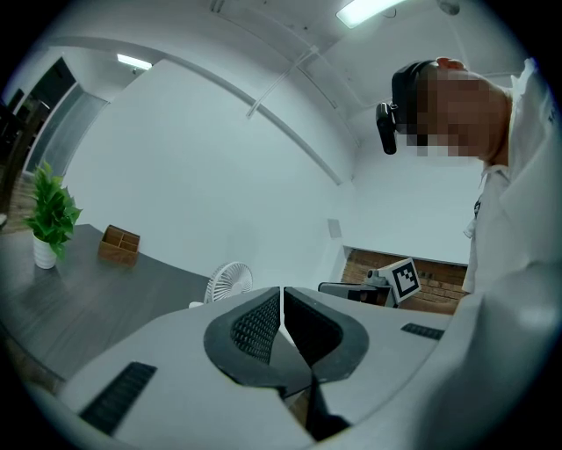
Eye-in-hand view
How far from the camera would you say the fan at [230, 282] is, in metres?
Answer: 0.314 m, roughly.
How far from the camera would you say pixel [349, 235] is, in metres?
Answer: 1.368 m, roughly.
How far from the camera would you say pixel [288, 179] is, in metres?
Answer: 1.141 m, roughly.
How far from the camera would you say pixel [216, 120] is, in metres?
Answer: 0.790 m, roughly.
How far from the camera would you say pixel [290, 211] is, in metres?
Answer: 1.163 m, roughly.
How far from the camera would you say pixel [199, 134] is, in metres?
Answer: 0.744 m, roughly.
